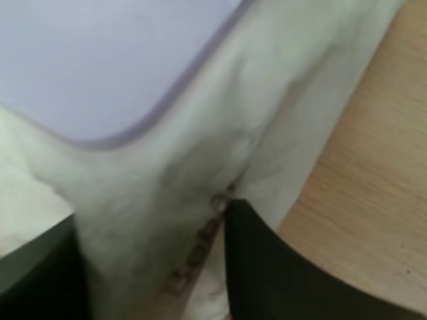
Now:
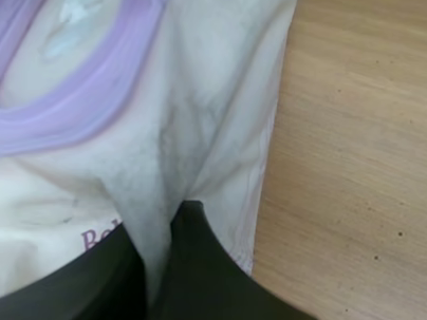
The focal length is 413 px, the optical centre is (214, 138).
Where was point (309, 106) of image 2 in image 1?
[388, 51]
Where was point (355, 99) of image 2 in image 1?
out of view
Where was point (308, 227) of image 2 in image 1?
[374, 180]
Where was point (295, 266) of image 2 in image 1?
[356, 219]
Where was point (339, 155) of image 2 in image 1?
[417, 107]
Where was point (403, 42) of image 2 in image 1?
out of view
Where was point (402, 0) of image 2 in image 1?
out of view
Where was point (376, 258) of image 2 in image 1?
out of view
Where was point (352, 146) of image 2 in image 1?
out of view
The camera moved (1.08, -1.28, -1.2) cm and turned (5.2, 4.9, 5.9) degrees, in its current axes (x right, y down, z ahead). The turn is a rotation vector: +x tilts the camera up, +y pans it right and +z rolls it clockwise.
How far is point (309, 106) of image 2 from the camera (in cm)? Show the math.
In image 1: (388, 51)
Lens distortion: small
Corrected for the turn = (388, 51) rotated by (-5.2, -4.9, -5.9) degrees = (338, 77)
Disparity in x = 338 - 309 = 29 px
Pixels from centre = 338 - 214 = 124 px
Depth = (focal length * move right - pixels from centre * move ahead) / disparity = (413 * 1.08 - 124 * (-1.2)) / 29 = (446.04 - (-148.8)) / 29 = 594.84 / 29 = 20.5 cm
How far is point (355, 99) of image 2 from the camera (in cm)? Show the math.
In image 1: out of view, so can't triangulate
Depth: about 20.0 cm
